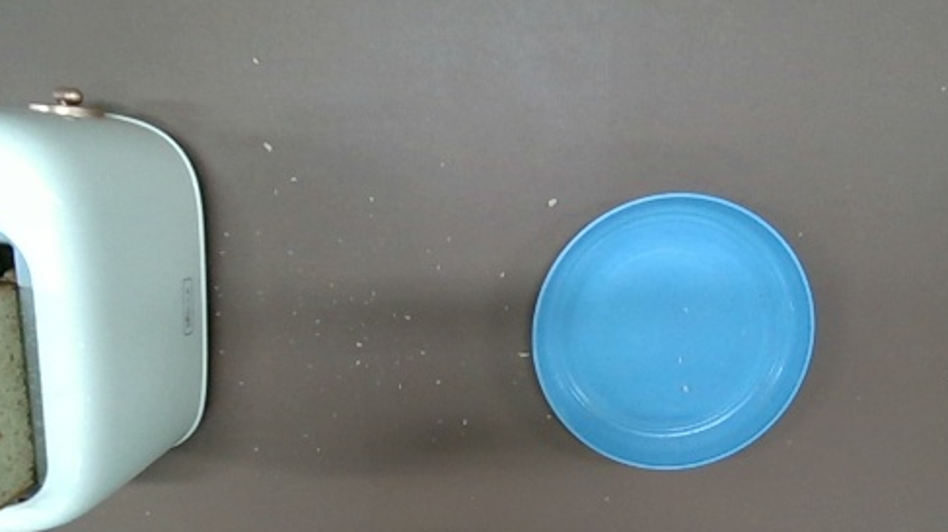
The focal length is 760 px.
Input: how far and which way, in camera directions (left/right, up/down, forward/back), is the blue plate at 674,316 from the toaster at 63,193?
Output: 331mm to the right, 50mm down, 179mm forward
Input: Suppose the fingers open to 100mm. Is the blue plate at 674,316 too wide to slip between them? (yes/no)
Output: yes
